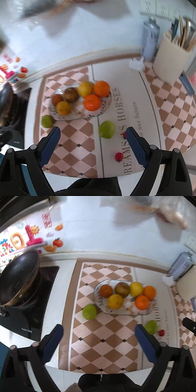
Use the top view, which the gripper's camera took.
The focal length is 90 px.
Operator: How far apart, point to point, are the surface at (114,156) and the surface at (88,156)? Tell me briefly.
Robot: 97 millimetres
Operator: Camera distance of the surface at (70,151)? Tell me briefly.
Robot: It's roughly 307 millimetres from the lens.
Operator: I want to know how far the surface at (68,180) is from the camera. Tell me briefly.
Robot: I'd estimate 810 millimetres.
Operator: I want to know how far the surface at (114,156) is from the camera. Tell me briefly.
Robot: Maybe 277 millimetres.
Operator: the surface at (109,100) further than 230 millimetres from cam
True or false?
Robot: true
